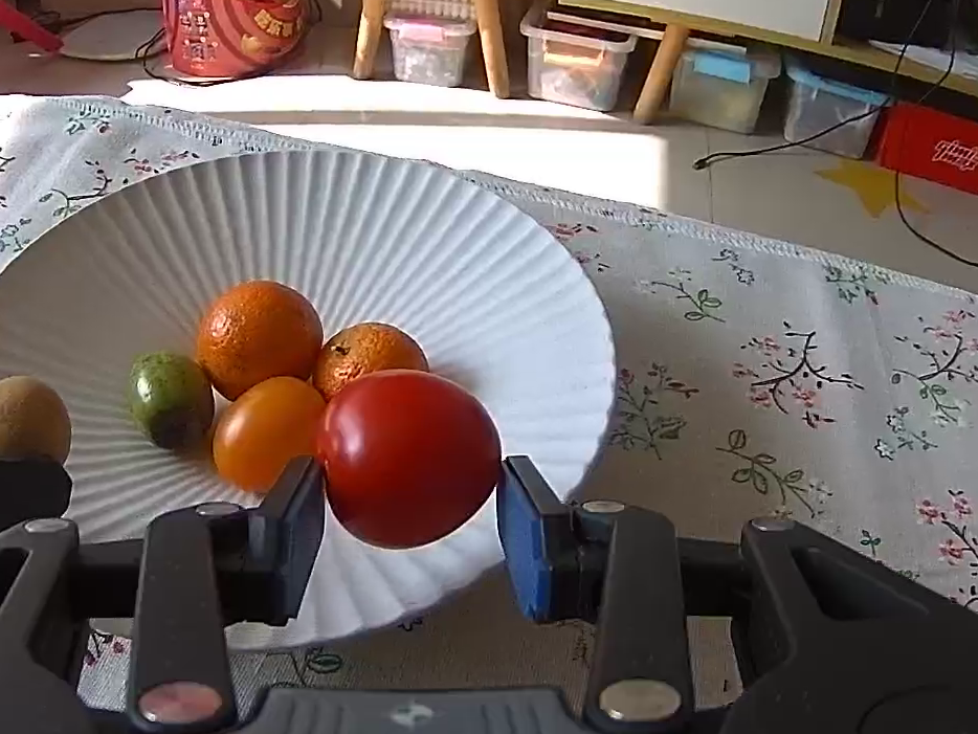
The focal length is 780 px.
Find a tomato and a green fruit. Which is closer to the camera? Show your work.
Tomato: pixel (412, 453), depth: about 12.9 cm
Green fruit: pixel (173, 406), depth: about 22.5 cm
Compare the depths: 12.9 < 22.5
Answer: tomato
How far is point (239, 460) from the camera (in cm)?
21.8
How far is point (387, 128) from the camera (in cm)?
110.9
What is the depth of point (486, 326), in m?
0.260
